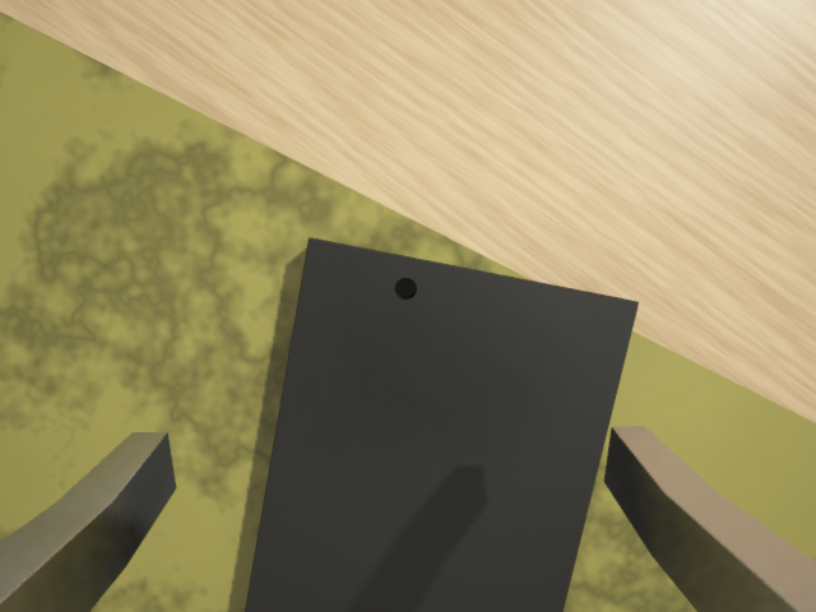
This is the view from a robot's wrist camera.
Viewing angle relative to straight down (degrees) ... 6
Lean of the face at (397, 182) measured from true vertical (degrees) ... 90
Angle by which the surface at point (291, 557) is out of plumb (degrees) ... 90
